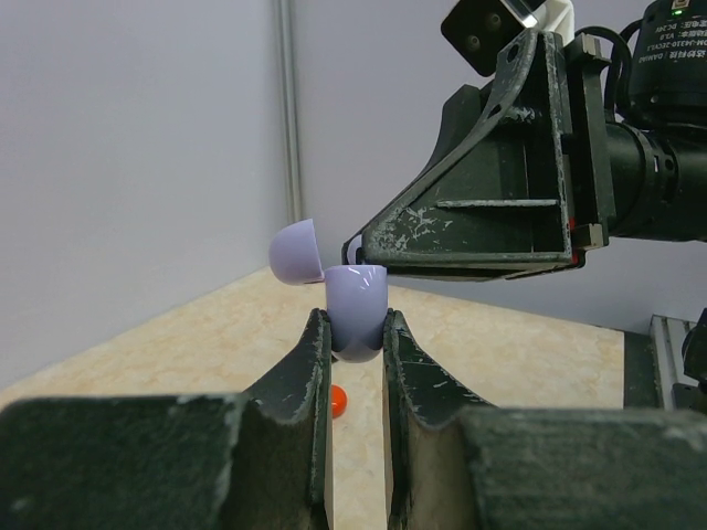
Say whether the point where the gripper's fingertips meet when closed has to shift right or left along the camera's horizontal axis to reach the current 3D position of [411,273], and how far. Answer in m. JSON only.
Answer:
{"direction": "right", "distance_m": 0.021}

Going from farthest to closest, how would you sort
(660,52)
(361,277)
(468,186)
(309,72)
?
(309,72), (660,52), (468,186), (361,277)

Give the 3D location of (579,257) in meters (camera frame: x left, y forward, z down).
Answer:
(-0.090, 0.176, -0.003)

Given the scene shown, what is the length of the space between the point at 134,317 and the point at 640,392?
754 millimetres

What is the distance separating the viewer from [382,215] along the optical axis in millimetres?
159

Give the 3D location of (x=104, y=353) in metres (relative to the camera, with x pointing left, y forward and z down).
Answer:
(0.379, 0.636, 0.131)

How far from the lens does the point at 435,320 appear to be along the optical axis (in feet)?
2.36

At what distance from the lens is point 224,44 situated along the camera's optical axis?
0.76 metres

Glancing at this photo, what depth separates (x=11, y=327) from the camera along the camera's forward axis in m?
0.56

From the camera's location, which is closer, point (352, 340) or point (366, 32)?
point (352, 340)

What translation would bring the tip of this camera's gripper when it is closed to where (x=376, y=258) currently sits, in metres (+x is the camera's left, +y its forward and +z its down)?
(-0.005, 0.006, -0.022)

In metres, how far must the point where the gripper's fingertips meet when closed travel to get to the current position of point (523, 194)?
0.09

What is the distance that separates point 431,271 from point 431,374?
94 mm

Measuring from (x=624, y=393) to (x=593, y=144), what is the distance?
48.2 centimetres

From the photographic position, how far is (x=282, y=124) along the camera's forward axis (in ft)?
3.06

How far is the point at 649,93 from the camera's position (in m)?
0.21

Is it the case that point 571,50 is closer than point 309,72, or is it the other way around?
point 571,50

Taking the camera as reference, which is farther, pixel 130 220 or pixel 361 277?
pixel 130 220

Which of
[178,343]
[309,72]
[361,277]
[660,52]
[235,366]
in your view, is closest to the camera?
[361,277]

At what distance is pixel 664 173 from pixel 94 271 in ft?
2.29

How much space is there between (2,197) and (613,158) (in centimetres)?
64.8

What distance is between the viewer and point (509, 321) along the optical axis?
0.71 metres

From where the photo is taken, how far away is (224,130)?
801 millimetres

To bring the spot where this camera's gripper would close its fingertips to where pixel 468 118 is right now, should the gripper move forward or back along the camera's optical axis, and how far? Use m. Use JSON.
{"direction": "forward", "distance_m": 0.065}

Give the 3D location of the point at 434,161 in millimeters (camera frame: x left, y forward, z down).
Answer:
(-37, 211, -51)

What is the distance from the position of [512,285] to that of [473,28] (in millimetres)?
643

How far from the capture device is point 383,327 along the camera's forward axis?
135 mm
